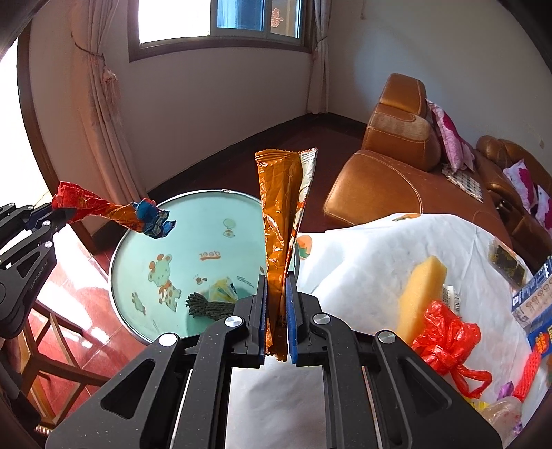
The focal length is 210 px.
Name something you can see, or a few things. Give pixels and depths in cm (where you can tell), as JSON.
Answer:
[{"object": "bin", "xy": [137, 242], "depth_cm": 24.3}, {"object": "long orange packet", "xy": [279, 214], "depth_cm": 13.1}, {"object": "dark snack pack", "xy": [507, 265]}, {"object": "knotted red bag", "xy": [448, 338]}, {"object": "yellow sponge", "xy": [421, 297], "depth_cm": 14.2}]

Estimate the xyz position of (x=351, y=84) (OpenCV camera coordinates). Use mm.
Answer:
(887, -1608, 1891)

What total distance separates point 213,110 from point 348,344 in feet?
4.749

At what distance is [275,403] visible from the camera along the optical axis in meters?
0.105

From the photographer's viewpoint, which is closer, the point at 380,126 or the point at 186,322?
the point at 186,322

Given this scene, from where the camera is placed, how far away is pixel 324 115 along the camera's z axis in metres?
2.242

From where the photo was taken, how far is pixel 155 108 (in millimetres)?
860

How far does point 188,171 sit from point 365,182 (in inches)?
41.50

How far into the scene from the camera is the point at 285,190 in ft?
0.454

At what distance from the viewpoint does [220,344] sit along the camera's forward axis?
2.51 inches

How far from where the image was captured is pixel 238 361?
0.065 meters

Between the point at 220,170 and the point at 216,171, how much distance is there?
0.035 metres

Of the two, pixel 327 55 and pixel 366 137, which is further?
pixel 327 55

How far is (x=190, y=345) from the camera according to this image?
0.069 meters

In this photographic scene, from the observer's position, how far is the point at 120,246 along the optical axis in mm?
215

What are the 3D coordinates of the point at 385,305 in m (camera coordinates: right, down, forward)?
(0.103, 0.072, 0.167)

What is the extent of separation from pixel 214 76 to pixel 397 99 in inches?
43.77

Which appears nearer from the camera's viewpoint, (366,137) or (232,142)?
(366,137)
